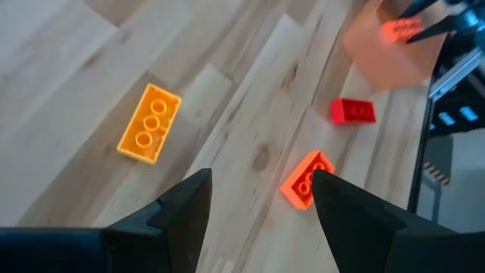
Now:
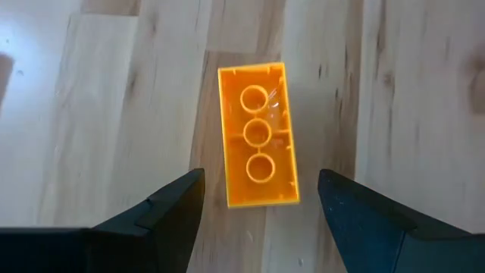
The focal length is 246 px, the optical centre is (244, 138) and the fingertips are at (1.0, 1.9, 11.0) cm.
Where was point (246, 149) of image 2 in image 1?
[142, 127]
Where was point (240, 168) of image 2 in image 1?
[133, 134]
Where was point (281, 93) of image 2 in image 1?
[173, 111]
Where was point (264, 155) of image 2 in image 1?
[149, 135]
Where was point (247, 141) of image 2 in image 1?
[144, 124]
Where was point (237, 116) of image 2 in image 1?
[145, 110]
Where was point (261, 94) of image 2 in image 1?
[163, 106]
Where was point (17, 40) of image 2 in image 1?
out of view
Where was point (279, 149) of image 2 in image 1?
[157, 135]
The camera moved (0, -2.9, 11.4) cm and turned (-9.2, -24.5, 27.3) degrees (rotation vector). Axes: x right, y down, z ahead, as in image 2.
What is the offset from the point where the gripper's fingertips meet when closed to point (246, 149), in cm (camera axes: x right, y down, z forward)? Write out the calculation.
Match in image 1: (142, 127)
Lens distortion: small
With the camera's turn undone = (142, 127) rotated by (9.2, 24.5, -27.3) degrees = (245, 111)
Disparity in y = 111 - 149 = -38 px
Pixels from centre = 111 - 138 = -27 px
Depth = (focal length * move down - pixels from centre * move ahead) / disparity = (246 * (-2.9) - (-27) * 11.4) / (-38) = (-713.4 - (-307.8)) / (-38) = -405.6 / (-38) = 10.7 cm
Right of the camera = (x - centre x) * depth / focal length = (246 - 244) * 10.7 / 246 = 0.1 cm
Down from the camera = (y - centre y) * depth / focal length = (149 - 138) * 10.7 / 246 = 0.5 cm
From the fingertips = (right, down, depth) - fingertips = (0.1, 0.5, 10.7) - (1.0, 1.9, 11.0) = (-0.9, -1.4, -0.3) cm
Is that point where the fingertips would close? maybe
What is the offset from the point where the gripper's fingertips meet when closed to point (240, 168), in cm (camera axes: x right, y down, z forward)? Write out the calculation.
Match in image 1: (133, 134)
Lens distortion: small
With the camera's turn undone = (133, 134) rotated by (9.2, 24.5, -27.3) degrees = (242, 121)
Disparity in y = 121 - 168 = -47 px
Pixels from centre = 121 - 138 = -17 px
Depth = (focal length * move down - pixels from centre * move ahead) / disparity = (246 * (-2.9) - (-17) * 11.4) / (-47) = (-713.4 - (-193.8)) / (-47) = -519.6 / (-47) = 11.1 cm
Right of the camera = (x - centre x) * depth / focal length = (240 - 244) * 11.1 / 246 = -0.2 cm
Down from the camera = (y - centre y) * depth / focal length = (168 - 138) * 11.1 / 246 = 1.4 cm
From the fingertips = (right, down, depth) - fingertips = (-0.2, 1.4, 11.1) - (1.0, 1.9, 11.0) = (-1.2, -0.5, 0.1) cm
Is that point where the fingertips would close? yes
